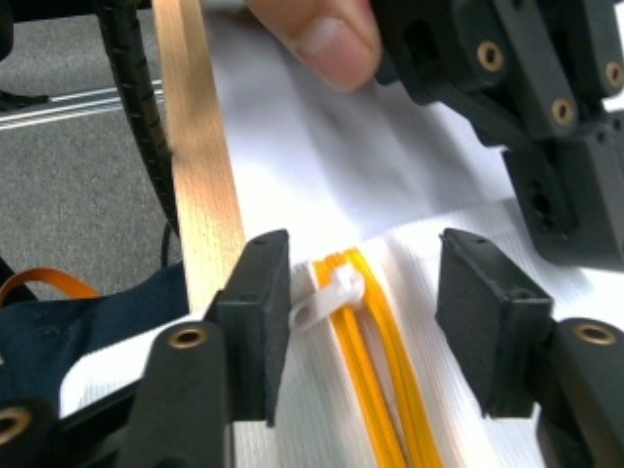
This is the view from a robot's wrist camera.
The estimated depth of point column 357, row 312 from the camera is 9.8 cm.
Point column 303, row 248 sits 11.4 cm from the camera.
The distance separating point column 303, row 248 and point column 320, row 141 is roughly 4.5 cm.
For point column 96, row 195 versus point column 320, row 141, the deeper object is point column 96, row 195.
Point column 511, row 299 and point column 357, row 312 are 4.1 cm apart.
